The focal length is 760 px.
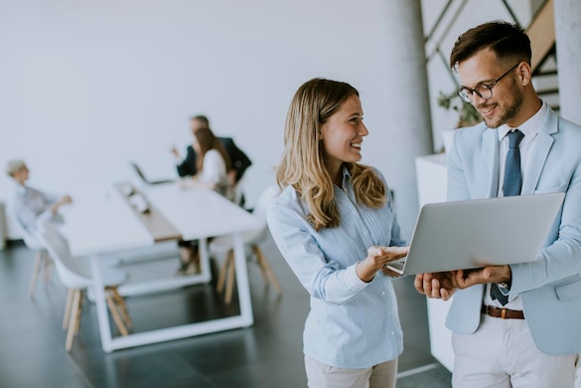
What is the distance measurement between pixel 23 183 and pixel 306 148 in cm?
568

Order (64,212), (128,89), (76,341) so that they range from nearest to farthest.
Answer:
(76,341) < (64,212) < (128,89)

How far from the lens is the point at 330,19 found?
407 inches

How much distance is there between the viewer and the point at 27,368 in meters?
5.14

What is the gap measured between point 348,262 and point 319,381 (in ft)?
1.22

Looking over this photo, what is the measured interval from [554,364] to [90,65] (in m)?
8.55

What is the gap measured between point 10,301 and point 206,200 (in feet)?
6.85

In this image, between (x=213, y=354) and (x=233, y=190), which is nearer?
(x=213, y=354)

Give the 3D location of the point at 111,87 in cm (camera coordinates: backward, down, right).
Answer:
(-976, -137, -230)

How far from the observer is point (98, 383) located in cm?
474

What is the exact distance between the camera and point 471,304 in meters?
2.16

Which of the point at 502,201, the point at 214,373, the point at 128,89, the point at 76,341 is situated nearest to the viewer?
the point at 502,201

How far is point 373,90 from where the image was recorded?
34.8 feet

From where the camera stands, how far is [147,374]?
15.9 ft

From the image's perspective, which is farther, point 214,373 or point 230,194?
point 230,194

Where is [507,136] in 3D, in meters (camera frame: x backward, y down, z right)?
(-2.11, -0.16, 0.61)

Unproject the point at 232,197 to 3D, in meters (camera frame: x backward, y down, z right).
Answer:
(-7.33, 0.03, -0.56)

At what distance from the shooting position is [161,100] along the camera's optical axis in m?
9.91

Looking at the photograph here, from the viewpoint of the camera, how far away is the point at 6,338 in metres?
5.86

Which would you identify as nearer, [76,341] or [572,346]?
[572,346]

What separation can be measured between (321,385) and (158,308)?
422 cm

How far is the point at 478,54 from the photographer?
79.0 inches

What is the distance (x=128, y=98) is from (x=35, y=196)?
271 centimetres
